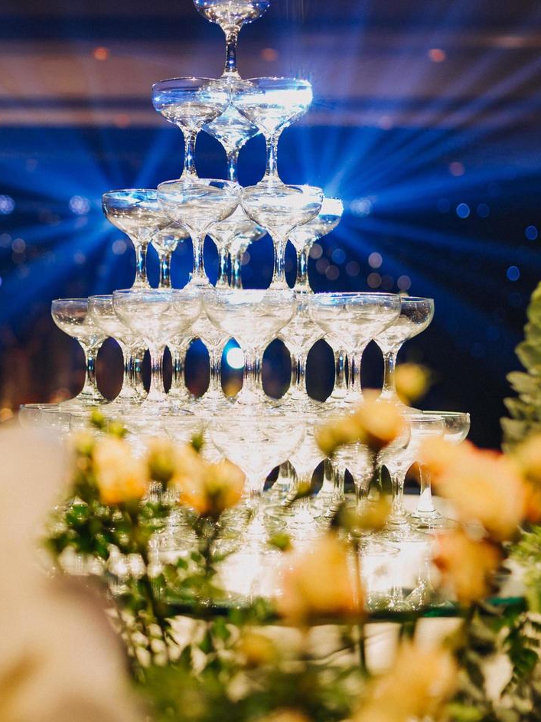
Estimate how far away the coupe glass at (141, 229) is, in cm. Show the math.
Opposite edges: (112, 190), (149, 288)
True size ≈ 12.4 cm
Size in the image = √((149 - 112)² + (288 - 190)²) = 105 px
Focal length ≈ 1110 px
Depth = focal length · true size / size in the image = 1110 · 12.4 / 105 = 131.1 cm
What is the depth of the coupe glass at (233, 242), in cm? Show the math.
Opposite edges: (247, 215), (215, 286)
True size ≈ 9.9 cm
Size in the image = √((247 - 215)² + (286 - 215)²) = 78 px
Depth = focal length · true size / size in the image = 1110 · 9.9 / 78 = 140.9 cm
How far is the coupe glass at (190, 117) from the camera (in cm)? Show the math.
Opposite edges: (190, 77), (190, 180)
True size ≈ 12.2 cm
Size in the image = 180 - 77 = 103 px
Depth = focal length · true size / size in the image = 1110 · 12.2 / 103 = 131.5 cm
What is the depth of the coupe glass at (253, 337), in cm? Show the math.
Opposite edges: (251, 289), (251, 406)
True size ≈ 11.9 cm
Size in the image = 406 - 289 = 117 px
Depth = focal length · true size / size in the image = 1110 · 11.9 / 117 = 112.9 cm
